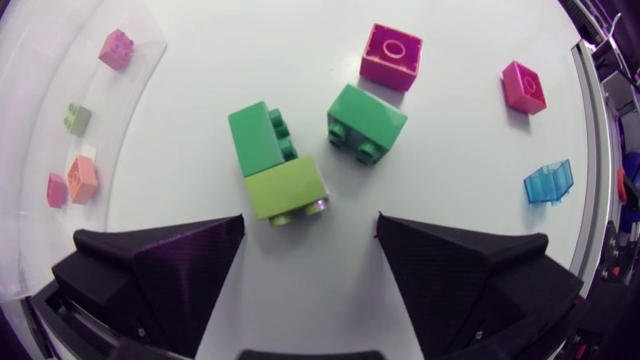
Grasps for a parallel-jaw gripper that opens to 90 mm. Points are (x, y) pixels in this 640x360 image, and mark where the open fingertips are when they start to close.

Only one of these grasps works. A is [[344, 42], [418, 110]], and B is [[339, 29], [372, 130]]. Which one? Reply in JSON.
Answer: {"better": "A", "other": "slips"}

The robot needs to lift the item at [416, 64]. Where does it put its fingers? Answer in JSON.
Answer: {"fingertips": [[347, 50], [428, 79]]}

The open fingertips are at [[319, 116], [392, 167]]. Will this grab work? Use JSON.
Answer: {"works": true}

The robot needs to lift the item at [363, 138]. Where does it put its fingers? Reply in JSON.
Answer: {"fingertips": [[334, 79], [383, 199]]}

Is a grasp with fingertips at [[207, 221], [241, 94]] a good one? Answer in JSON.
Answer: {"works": false, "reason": "slips"}

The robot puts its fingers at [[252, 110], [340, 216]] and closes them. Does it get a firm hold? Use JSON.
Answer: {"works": true}

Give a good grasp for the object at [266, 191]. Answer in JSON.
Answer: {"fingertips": [[220, 136], [356, 208]]}

